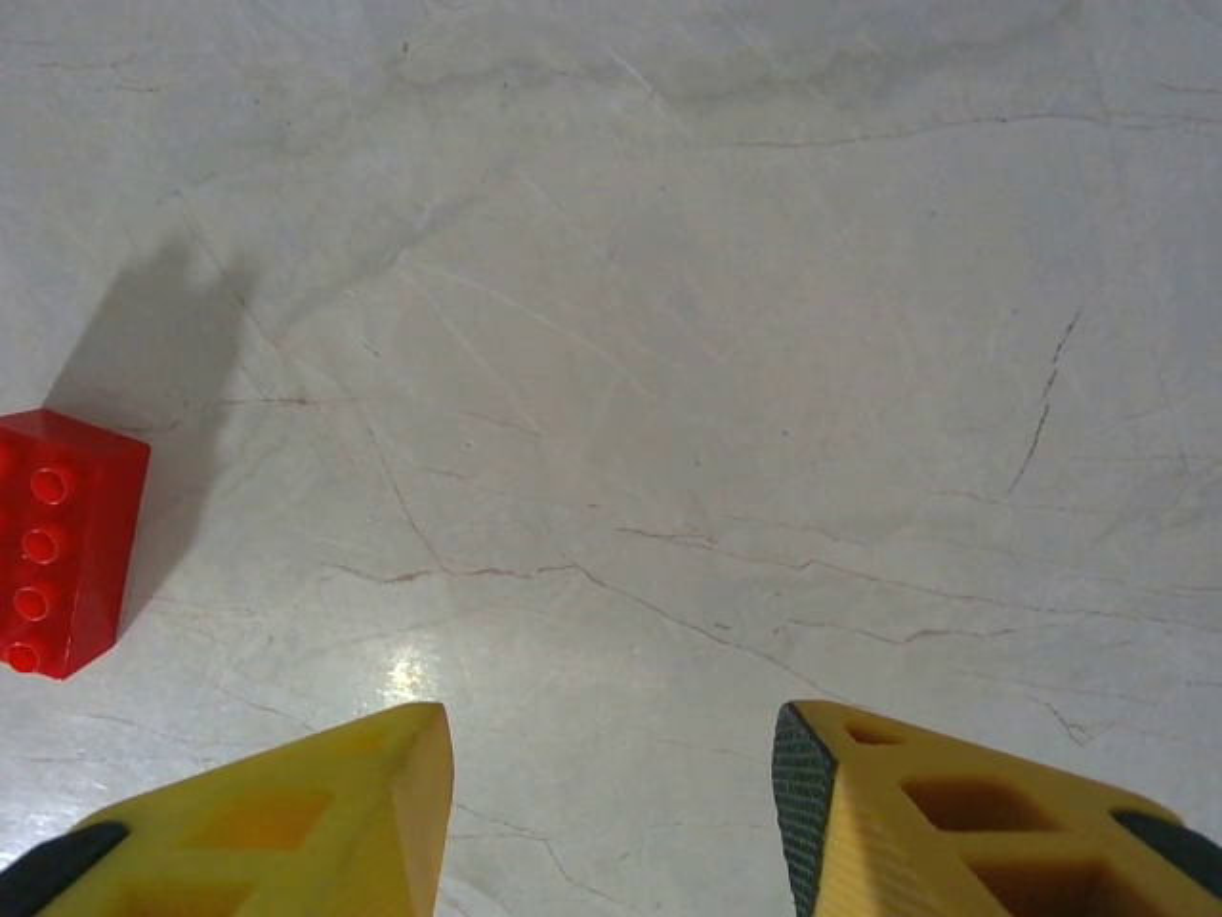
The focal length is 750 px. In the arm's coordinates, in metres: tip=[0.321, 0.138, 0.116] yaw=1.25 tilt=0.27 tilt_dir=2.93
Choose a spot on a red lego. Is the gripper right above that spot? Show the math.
Red lego: at (69, 472)
Going straight down, the gripper lands at: (624, 521)
Gap right in the picture ≈ -0.132 m
Gap up in the picture ≈ 0.018 m
Picture right, in the arm's axes = (cos(yaw), sin(yaw)) = (cos(1.25), sin(1.25)) = (0.315, 0.949)
Picture up, in the arm's axes = (-sin(yaw), cos(yaw)) = (-0.949, 0.315)
Move = gap right * picture right + gap up * picture up = -0.132 * (0.315, 0.949) + 0.018 * (-0.949, 0.315) = (-0.059, -0.120) m
New position = tip + move = (0.321, 0.138) + (-0.059, -0.120) = (0.262, 0.018) m
Distance to move = sqrt((-0.059)^2 + (-0.120)^2) = 0.134 m
Lined up (within 0.02 m)? 0.134 >= 0.02, so no
